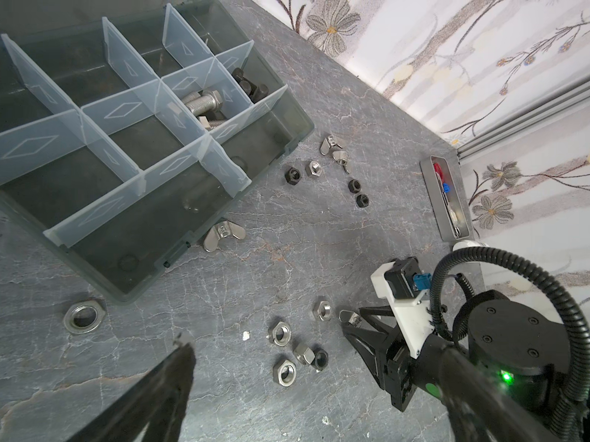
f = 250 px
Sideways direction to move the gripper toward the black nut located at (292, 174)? left
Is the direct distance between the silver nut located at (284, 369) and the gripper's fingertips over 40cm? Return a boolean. false
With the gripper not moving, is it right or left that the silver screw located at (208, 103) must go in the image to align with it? right
